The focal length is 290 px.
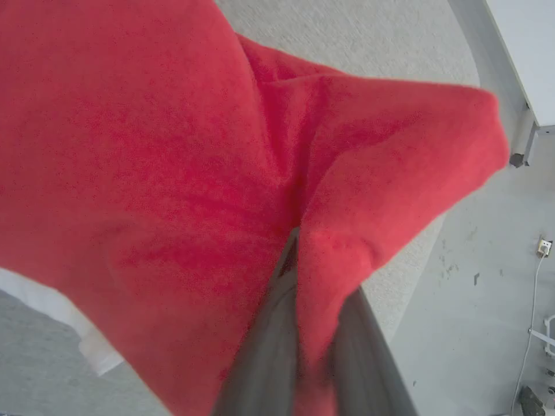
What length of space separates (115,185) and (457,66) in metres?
0.37

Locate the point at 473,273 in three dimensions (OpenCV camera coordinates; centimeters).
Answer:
(80.5, 26.8, 110.1)

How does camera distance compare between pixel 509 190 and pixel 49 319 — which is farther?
pixel 509 190

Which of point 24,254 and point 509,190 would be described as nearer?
point 24,254

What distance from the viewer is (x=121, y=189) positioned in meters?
0.11

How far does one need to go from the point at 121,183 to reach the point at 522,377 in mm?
2240

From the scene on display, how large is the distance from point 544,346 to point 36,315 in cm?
246.2

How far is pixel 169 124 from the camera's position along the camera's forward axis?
4.41 inches

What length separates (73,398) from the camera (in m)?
0.16

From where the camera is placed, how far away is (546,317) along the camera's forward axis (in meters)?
1.57

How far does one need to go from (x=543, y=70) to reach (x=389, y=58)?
1116 millimetres

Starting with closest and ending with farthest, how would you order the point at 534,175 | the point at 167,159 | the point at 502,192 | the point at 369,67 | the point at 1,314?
the point at 167,159
the point at 1,314
the point at 369,67
the point at 502,192
the point at 534,175

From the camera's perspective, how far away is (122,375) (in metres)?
0.17

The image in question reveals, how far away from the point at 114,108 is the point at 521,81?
1.37 meters

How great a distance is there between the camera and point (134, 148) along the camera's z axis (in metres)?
0.11

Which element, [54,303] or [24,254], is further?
[54,303]

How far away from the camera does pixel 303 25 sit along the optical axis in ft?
0.62

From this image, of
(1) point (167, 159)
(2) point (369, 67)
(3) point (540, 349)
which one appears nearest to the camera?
(1) point (167, 159)

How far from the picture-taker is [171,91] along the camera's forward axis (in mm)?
112

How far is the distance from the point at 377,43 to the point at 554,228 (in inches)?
78.48

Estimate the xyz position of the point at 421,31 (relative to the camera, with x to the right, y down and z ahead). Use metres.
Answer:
(0.139, -0.172, 0.262)

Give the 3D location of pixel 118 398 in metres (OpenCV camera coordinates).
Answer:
(-0.091, 0.110, 0.169)

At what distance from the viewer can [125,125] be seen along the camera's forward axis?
0.11 meters
